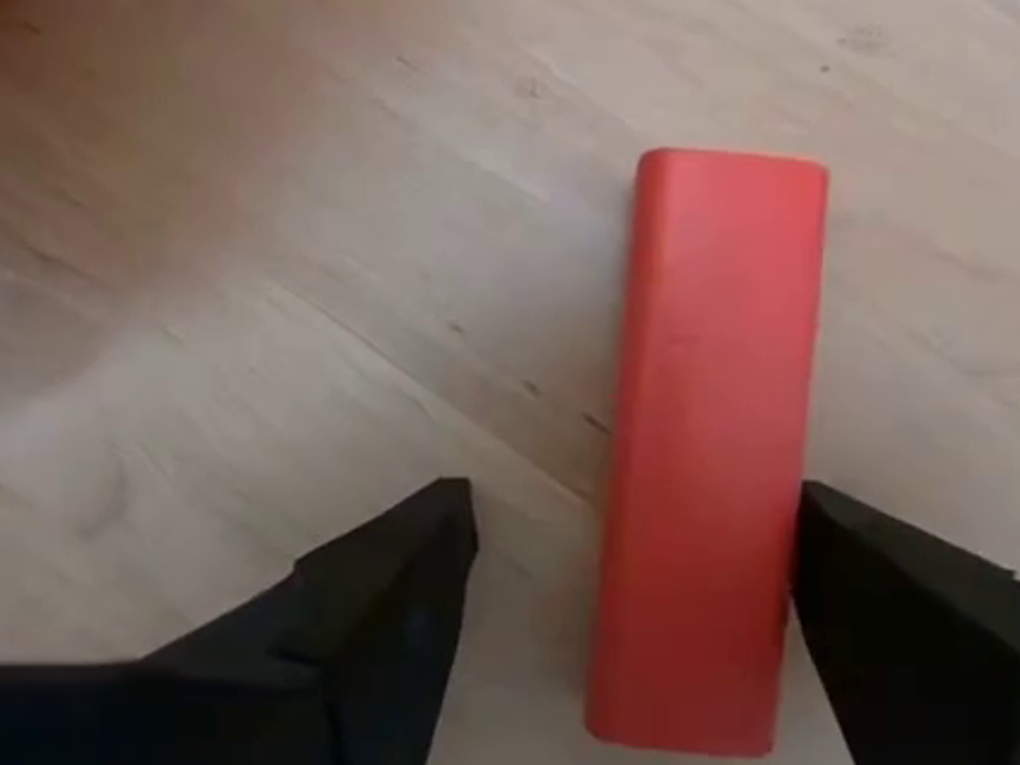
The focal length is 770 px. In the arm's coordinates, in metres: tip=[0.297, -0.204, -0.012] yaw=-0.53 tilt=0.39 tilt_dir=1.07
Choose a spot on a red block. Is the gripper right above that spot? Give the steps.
Red block: at (712, 443)
Where the gripper would land: (633, 503)
Error right in the image ≈ 0.008 m
Error up in the image ≈ 0.010 m
Image right, in the arm's axes = (cos(yaw), sin(yaw)) = (cos(-0.53), sin(-0.53)) = (0.863, -0.506)
Image up, in the arm's axes = (-sin(yaw), cos(yaw)) = (0.506, 0.863)
Move = error right * image right + error up * image up = 0.008 * (0.863, -0.506) + 0.010 * (0.506, 0.863) = (0.012, 0.005) m
Target = tip + move = (0.297, -0.204) + (0.012, 0.005) = (0.309, -0.199) m
Distance to move = sqrt(0.012^2 + 0.005^2) = 0.013 m
Lined up (within 0.02 m)? 0.013 < 0.02, so yes
